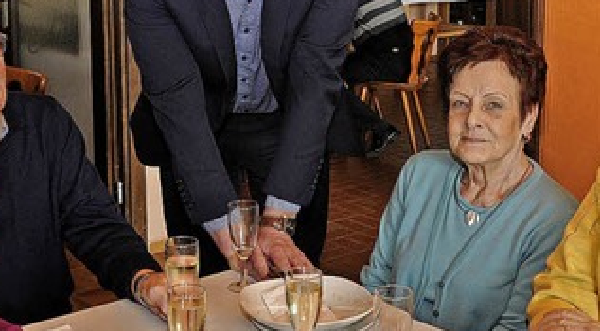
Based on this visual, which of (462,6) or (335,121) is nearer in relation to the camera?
(335,121)

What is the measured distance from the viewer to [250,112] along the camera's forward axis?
305 centimetres

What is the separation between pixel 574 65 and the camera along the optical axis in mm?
3193

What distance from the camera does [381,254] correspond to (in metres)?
2.57

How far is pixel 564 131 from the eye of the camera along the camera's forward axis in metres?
3.26

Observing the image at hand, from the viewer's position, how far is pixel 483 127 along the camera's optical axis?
2367 millimetres

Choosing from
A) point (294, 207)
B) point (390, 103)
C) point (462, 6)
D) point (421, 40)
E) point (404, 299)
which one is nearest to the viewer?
point (404, 299)

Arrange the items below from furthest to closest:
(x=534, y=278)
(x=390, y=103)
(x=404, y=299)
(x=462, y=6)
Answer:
(x=462, y=6) > (x=390, y=103) > (x=534, y=278) > (x=404, y=299)

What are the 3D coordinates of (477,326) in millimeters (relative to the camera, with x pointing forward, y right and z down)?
(2339, 351, 317)

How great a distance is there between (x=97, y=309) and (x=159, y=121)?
2.46 ft

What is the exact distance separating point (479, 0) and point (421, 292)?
10.9m

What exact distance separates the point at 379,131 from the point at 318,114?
382 millimetres

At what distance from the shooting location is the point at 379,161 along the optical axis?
753cm

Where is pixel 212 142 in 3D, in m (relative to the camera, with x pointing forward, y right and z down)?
(2.81, -0.21, -0.05)

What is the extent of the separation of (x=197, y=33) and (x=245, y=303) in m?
0.91

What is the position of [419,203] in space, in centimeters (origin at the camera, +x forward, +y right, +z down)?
(252, 25, 8)

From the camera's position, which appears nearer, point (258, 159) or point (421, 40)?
point (258, 159)

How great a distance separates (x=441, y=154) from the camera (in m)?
2.57

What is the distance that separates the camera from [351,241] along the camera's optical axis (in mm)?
5619

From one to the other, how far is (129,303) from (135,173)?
3122 mm

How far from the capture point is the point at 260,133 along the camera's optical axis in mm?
3056

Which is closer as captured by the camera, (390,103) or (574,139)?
(574,139)

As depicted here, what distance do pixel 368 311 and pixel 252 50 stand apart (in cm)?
103
